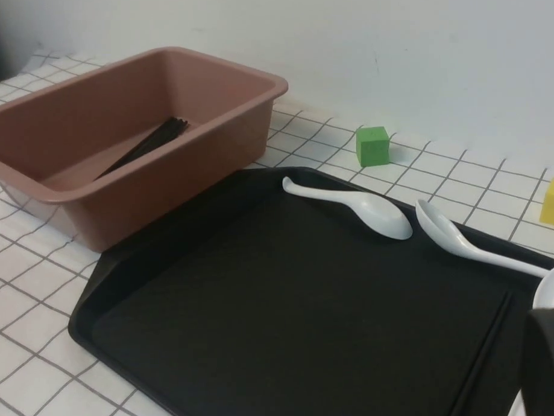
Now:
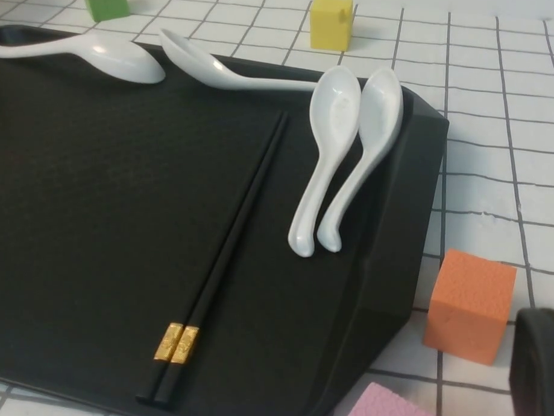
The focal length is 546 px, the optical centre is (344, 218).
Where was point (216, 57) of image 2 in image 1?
[456, 226]
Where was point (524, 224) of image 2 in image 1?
out of view
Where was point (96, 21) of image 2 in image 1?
[362, 166]
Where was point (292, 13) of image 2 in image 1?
[525, 180]
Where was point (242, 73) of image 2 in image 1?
[476, 245]
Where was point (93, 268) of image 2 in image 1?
[346, 409]
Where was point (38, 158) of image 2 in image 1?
[314, 295]
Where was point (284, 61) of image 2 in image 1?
[513, 233]
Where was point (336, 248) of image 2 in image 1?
out of view
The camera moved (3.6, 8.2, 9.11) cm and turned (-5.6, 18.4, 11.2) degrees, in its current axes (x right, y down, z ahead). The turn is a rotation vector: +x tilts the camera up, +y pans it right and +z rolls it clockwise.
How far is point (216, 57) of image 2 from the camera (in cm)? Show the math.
In image 1: (456, 226)
Lens distortion: small
With the camera's turn undone = (456, 226) rotated by (5.6, -18.4, -11.2) degrees = (274, 168)
Parallax in y = 168 - 57 = 111 px
Pixels from centre = 168 - 218 = -50 px
Depth = (focal length * move down - pixels from centre * move ahead) / parallax = (546 * 8.2 - (-50) * 9.11) / 111 = (4477.2 - (-455.5)) / 111 = 4932.7 / 111 = 44.4 cm
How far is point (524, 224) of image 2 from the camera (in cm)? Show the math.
In image 1: out of view, so can't triangulate
Depth by eye ~ 34.3 cm
